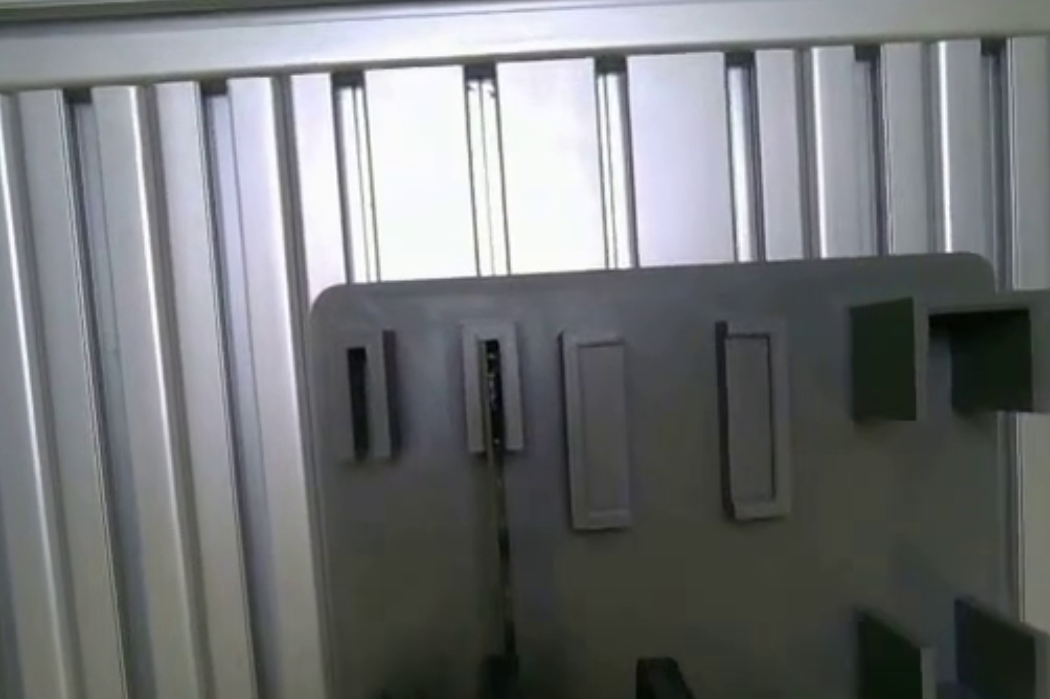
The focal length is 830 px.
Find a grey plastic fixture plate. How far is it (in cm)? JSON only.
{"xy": [712, 515], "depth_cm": 25.0}
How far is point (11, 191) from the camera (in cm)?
24.3
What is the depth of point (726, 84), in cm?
25.1
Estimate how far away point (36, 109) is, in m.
0.242
